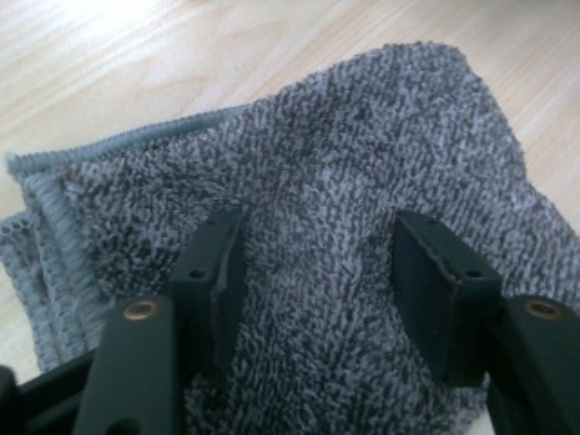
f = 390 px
the folded grey terry cloth near <368, 147> camera distance	10.8 cm
the surface at <377, 129> camera depth	11.1 cm
the surface at <434, 238> camera depth	8.4 cm
